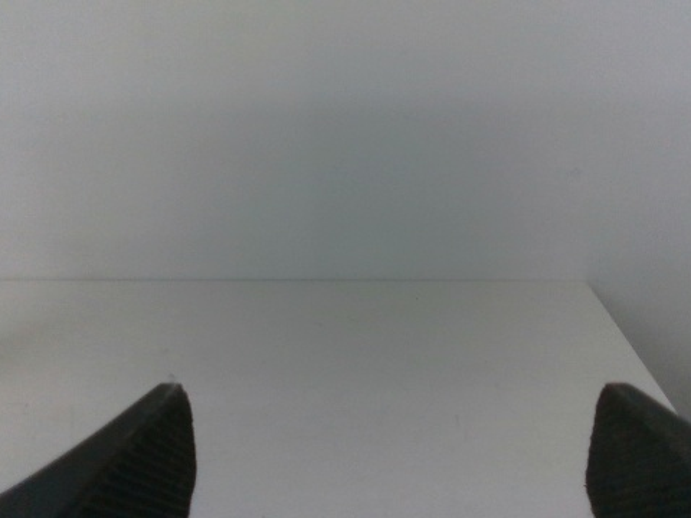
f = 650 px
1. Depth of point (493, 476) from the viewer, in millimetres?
That's 396 millimetres.
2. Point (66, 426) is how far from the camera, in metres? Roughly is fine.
Roughly 0.45 metres.
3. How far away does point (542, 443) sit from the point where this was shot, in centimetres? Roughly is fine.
It's 42 centimetres away.
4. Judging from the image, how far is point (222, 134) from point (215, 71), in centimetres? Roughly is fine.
Just about 6 centimetres.
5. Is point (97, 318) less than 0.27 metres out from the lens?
No
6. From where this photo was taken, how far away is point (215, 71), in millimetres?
592 millimetres or so.
